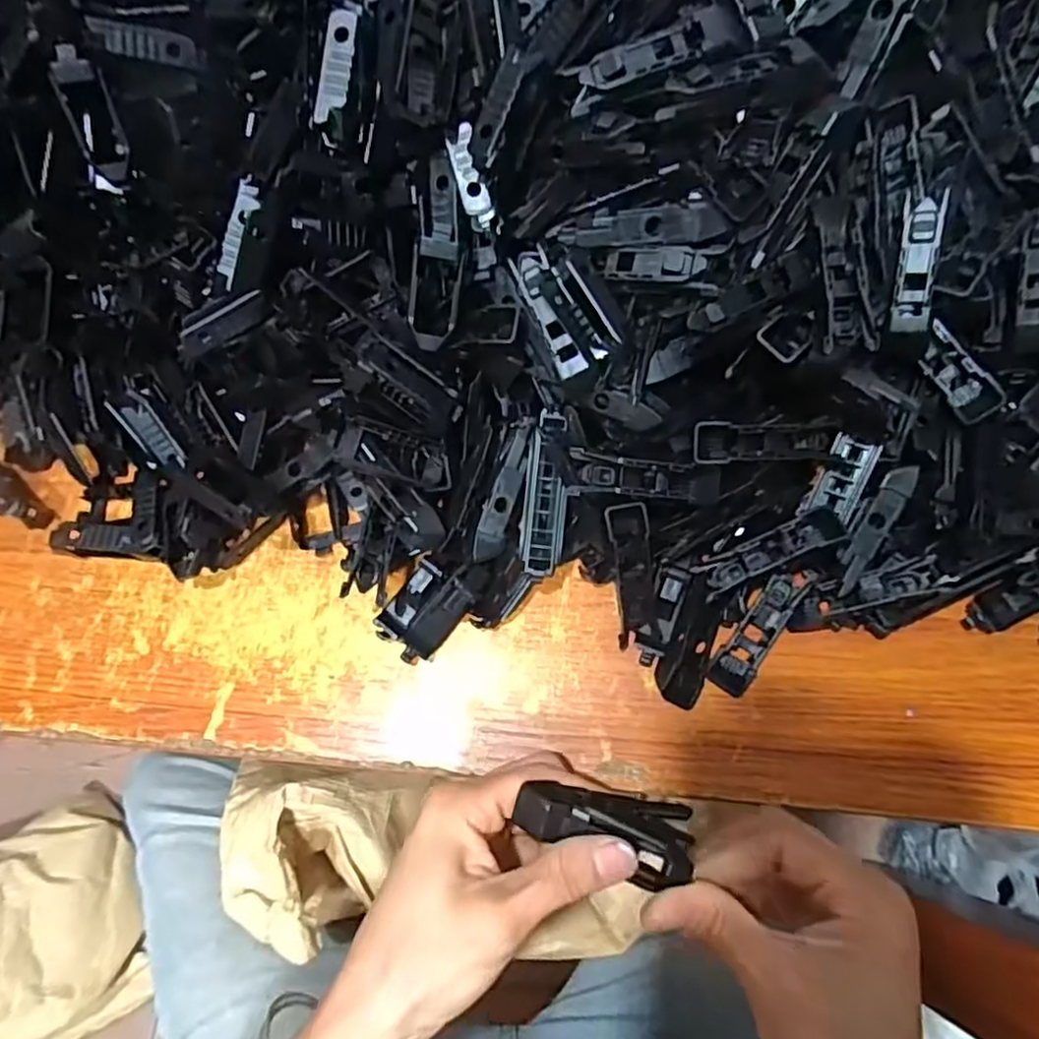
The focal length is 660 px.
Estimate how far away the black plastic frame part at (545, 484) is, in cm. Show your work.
Endpoints: (556, 414), (537, 579)
Real span ≈ 7.8 cm
Span in pixels = √((556 − 537)² + (579 − 414)²) = 166 px
Depth = focal length × real span / span in pixels = 660 × 7.8 / 166 = 31.0 cm
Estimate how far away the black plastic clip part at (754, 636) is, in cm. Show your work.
Endpoints: (799, 575), (724, 692)
Real span ≈ 6.6 cm
Span in pixels = √((799 − 724)² + (692 − 575)²) = 139 px
Depth = focal length × real span / span in pixels = 660 × 6.6 / 139 = 31.3 cm
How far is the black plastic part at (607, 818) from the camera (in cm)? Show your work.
Endpoints: (511, 820), (690, 852)
Real span ≈ 6.8 cm
Span in pixels = √((690 − 511)² + (852 − 820)²) = 182 px
Depth = focal length × real span / span in pixels = 660 × 6.8 / 182 = 24.7 cm
